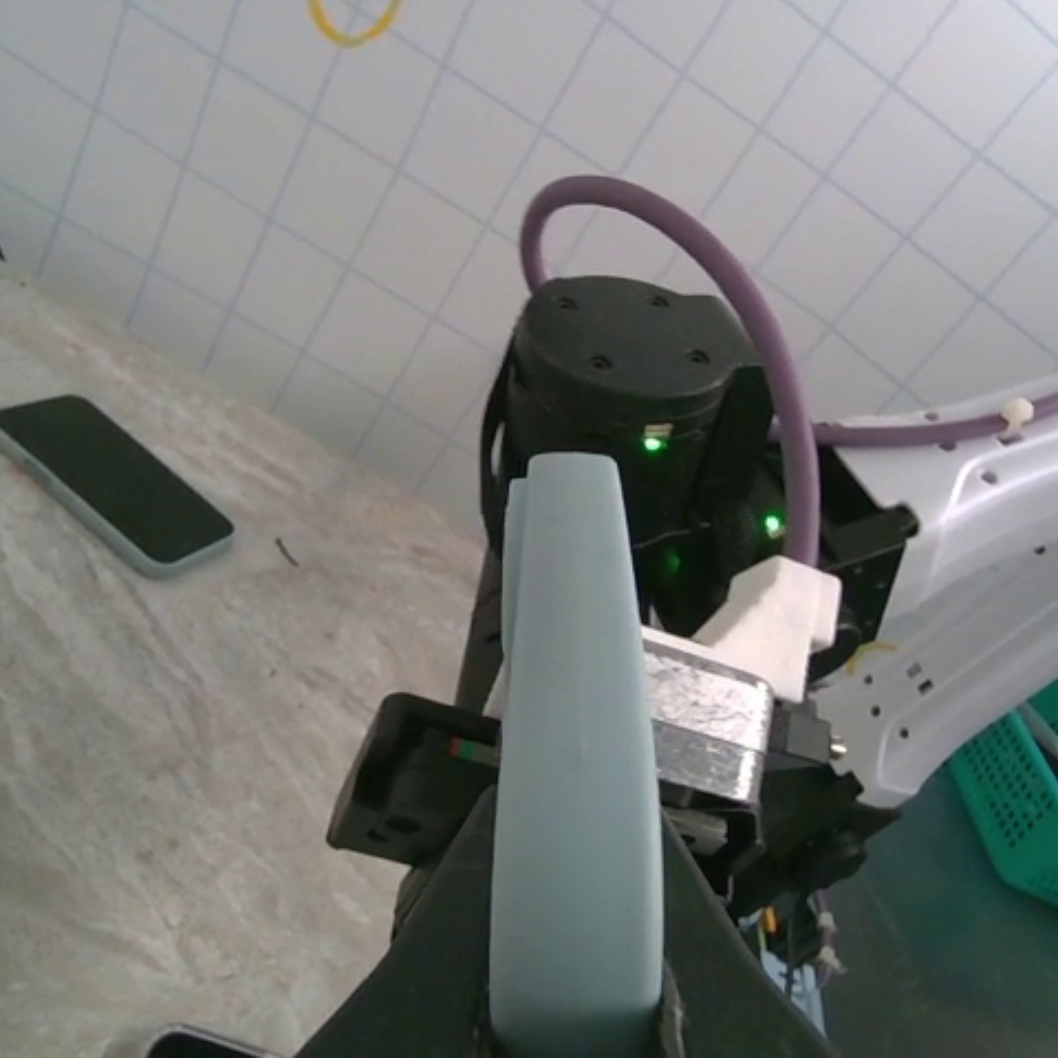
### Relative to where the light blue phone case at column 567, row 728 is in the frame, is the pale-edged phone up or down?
up

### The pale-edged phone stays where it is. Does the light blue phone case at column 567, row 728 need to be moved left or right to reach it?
left

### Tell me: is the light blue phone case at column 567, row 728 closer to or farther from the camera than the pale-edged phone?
closer

